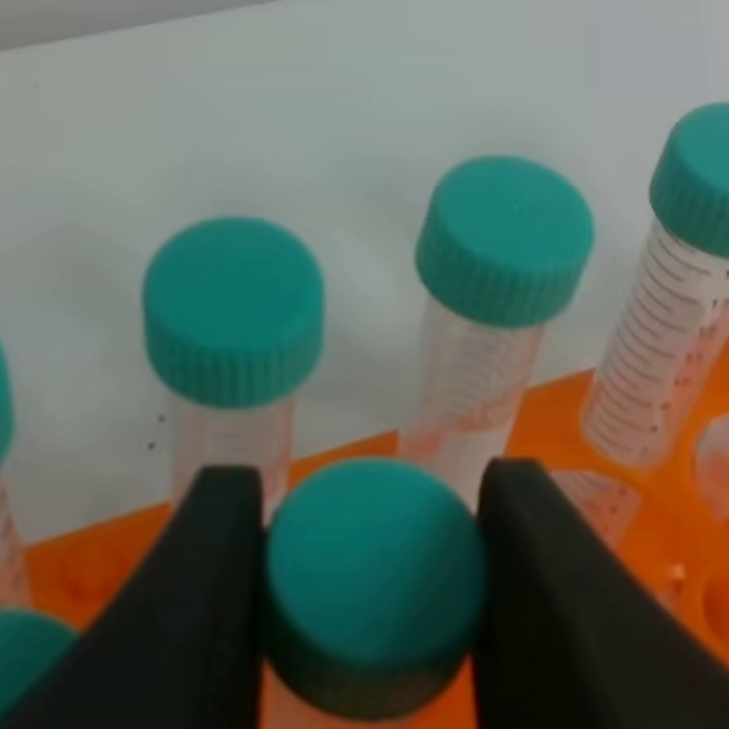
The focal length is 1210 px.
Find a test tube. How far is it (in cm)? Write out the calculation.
Location: (374, 580)
Opposite edges: (266, 593), (484, 593)
Size in pixels = 484 - 266 = 218 px
Actual size ~ 1.9 cm
Distance = focal length * actual size / size in pixels = 1210 * 1.9 / 218 = 10.5 cm
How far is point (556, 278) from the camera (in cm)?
13.1
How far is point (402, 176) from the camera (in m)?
0.321
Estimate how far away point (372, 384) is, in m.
0.275
